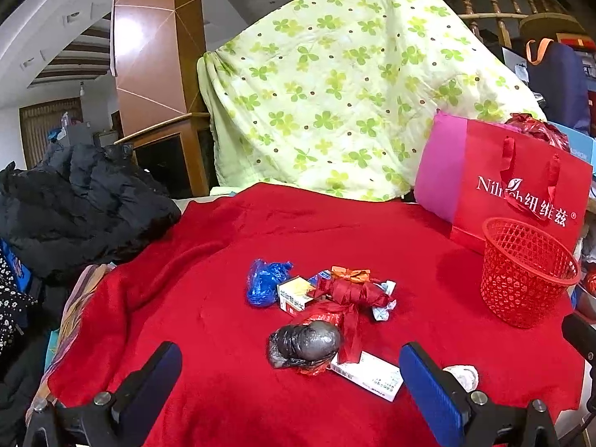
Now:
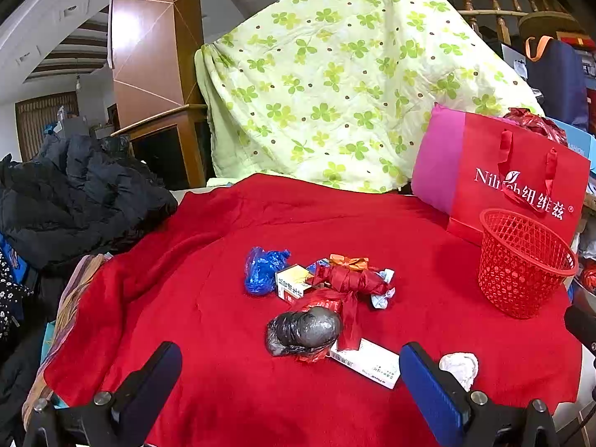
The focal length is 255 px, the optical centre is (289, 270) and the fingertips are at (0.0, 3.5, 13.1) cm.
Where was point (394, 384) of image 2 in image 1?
[394, 396]
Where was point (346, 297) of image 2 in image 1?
[347, 309]
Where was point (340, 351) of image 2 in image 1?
[341, 363]
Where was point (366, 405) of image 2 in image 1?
[366, 417]
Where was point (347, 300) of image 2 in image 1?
[348, 312]
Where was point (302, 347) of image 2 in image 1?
[303, 361]
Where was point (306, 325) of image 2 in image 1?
[306, 339]
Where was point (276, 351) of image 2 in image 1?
[277, 363]
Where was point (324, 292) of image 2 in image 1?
[326, 305]
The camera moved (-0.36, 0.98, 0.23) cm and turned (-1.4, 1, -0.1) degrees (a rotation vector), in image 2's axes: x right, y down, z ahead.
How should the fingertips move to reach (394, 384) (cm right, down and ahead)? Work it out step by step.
In image 1: (394, 396)
Lens distortion: too large to triangulate
Depth by eye ≈ 28.2 cm
Right of the camera ≈ 13.4 cm
Down from the camera ≈ 14.5 cm
Offset = (right, down, depth) − fingertips = (13.4, 14.5, 28.2) − (0.0, 3.5, 13.1) = (13.4, 11.0, 15.1) cm
Would the fingertips close on that exact spot? no
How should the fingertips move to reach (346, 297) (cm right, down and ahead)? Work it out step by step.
In image 1: (347, 309)
Lens distortion: small
With the camera's turn undone = (347, 309) rotated by (1.4, -1, 0.1) degrees = (342, 303)
Parallax in y = 303 − 297 = 6 px, too small to triangulate
Depth by eye ≈ 37.7 cm
Right of the camera ≈ 8.6 cm
Down from the camera ≈ 4.0 cm
Offset = (right, down, depth) − fingertips = (8.6, 4.0, 37.7) − (0.0, 3.5, 13.1) = (8.6, 0.5, 24.6) cm
Would the fingertips close on that exact spot? no
